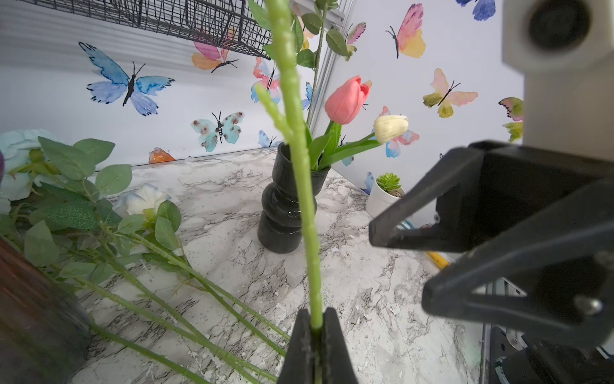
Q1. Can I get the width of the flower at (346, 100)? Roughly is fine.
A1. 1 inch

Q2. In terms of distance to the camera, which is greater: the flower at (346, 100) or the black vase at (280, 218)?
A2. the black vase

